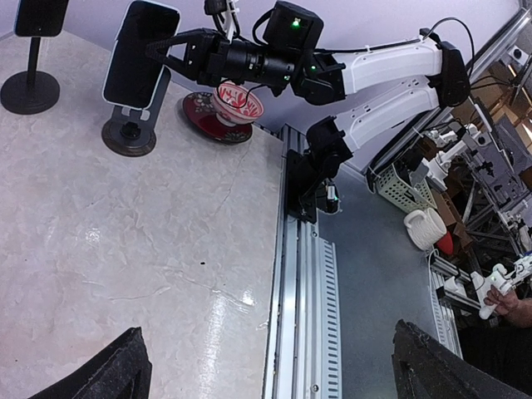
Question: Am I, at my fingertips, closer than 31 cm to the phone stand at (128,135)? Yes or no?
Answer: no

